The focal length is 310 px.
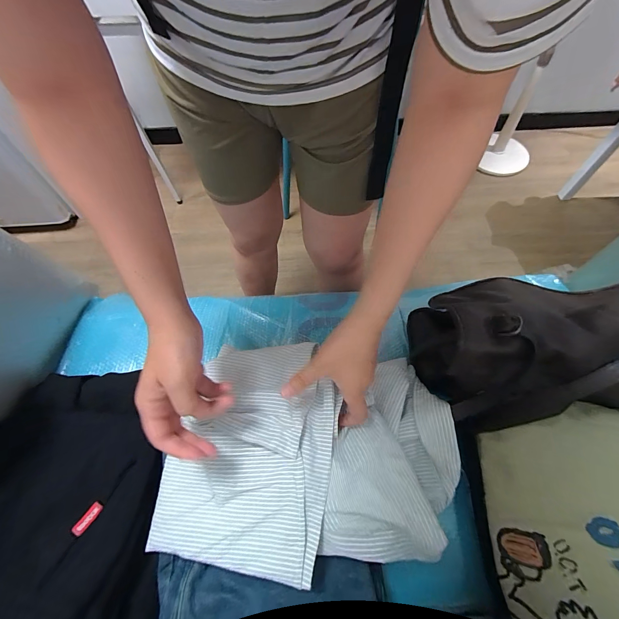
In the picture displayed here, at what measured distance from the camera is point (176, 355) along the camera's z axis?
0.907 ft

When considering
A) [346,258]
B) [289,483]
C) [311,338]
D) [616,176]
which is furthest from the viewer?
[616,176]

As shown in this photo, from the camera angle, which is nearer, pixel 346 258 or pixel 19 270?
pixel 19 270

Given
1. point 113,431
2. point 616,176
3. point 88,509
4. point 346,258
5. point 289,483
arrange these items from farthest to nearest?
point 616,176, point 346,258, point 113,431, point 88,509, point 289,483

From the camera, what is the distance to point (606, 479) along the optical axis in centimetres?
37.4

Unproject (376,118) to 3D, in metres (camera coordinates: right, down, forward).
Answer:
(0.091, -0.259, 0.418)

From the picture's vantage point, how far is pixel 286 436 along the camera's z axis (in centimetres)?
35.1

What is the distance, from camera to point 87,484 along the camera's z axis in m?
0.389

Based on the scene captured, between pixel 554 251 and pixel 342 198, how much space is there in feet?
3.228

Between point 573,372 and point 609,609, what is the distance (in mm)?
240

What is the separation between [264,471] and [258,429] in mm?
46

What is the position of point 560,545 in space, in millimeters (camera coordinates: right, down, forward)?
(291, 274, 358)

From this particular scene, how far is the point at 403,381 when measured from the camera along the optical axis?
0.431m

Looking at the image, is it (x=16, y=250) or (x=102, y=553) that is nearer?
(x=102, y=553)

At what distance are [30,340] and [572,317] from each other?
74.2 cm

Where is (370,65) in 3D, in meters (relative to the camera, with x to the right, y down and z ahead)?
(0.078, -0.309, 0.391)

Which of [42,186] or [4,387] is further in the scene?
[42,186]

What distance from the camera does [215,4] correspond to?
314 mm

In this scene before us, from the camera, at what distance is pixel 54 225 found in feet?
3.922

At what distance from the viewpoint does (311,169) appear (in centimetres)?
48.8

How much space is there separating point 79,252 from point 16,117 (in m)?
0.466

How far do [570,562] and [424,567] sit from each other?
17.0 cm

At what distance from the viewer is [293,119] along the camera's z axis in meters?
0.438
